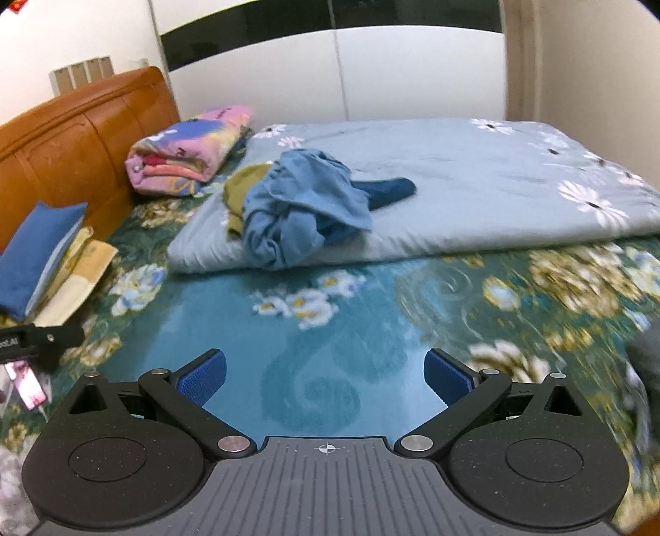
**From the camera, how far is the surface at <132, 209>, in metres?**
Roughly 1.124 metres

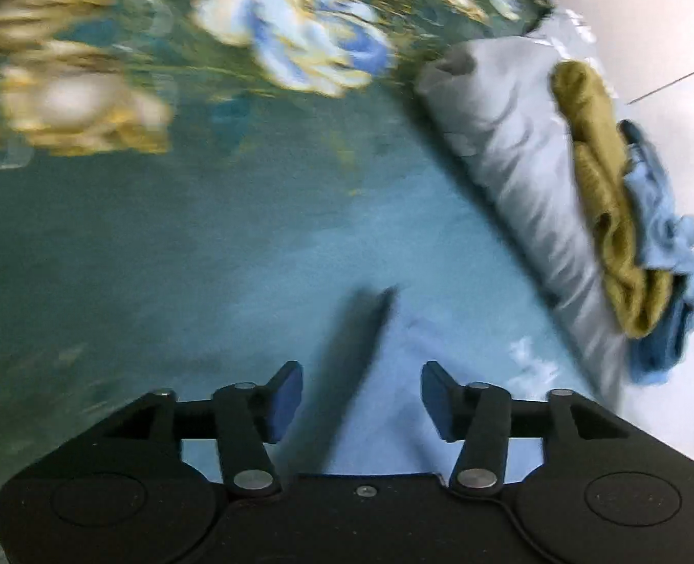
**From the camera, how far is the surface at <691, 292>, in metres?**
Roughly 0.327 metres

